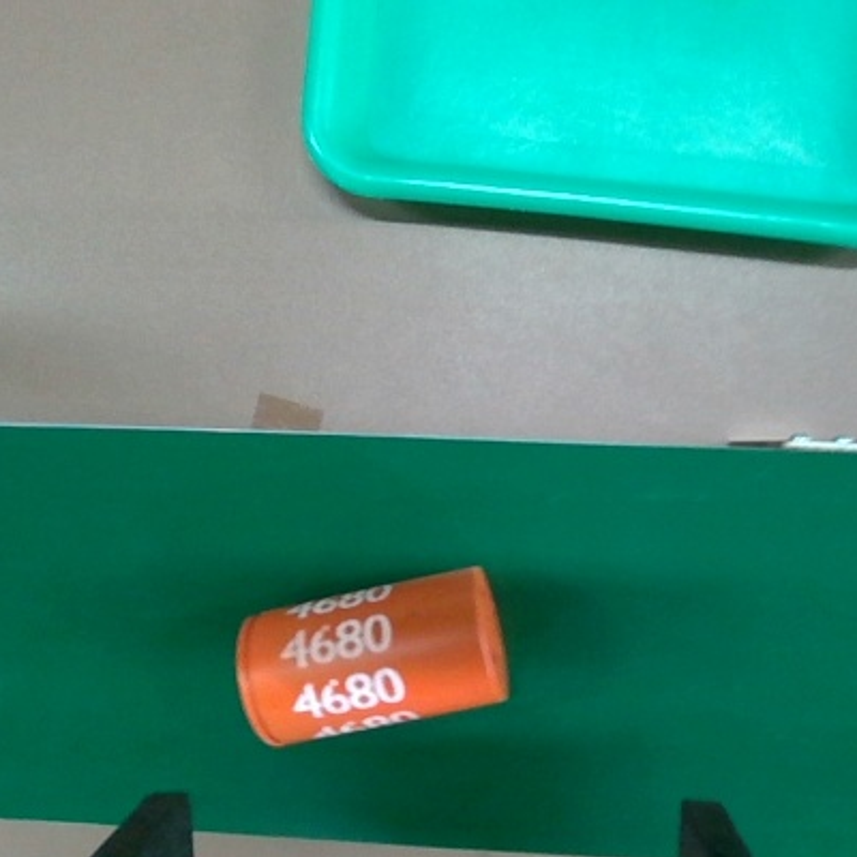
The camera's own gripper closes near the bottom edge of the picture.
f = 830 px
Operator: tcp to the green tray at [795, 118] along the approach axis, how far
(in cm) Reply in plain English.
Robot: The axial distance from the jaws to the green tray at [795, 118] is 19.3 cm.
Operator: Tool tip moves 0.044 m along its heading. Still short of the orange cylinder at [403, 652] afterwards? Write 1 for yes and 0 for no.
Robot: 1
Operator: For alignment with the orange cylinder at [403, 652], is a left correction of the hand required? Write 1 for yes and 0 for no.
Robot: 1
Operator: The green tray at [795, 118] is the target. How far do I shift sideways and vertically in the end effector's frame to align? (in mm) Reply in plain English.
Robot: The alignment correction needed for the green tray at [795, 118] in the gripper's own frame is 133 mm to the right and 200 mm up.
